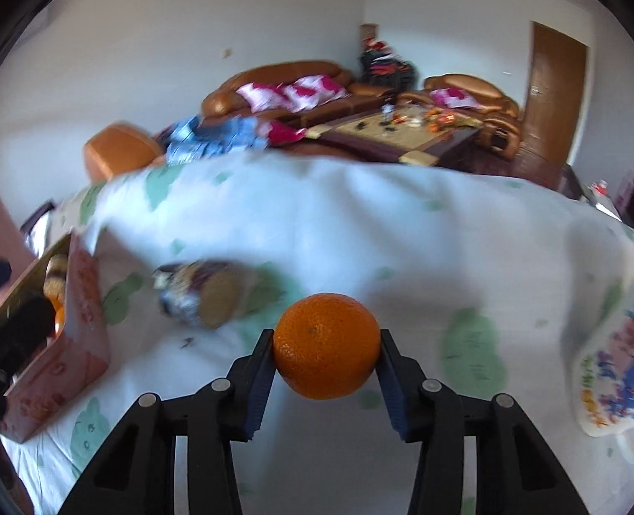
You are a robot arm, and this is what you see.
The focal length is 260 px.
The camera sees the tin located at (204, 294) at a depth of 12.5 centimeters.
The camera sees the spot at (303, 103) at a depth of 202.7 centimeters.
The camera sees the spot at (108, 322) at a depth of 14.9 centimeters.
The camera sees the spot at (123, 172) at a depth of 82.1 centimeters.
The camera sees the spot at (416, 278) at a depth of 13.5 centimeters.
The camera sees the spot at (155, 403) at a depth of 5.9 centimeters.
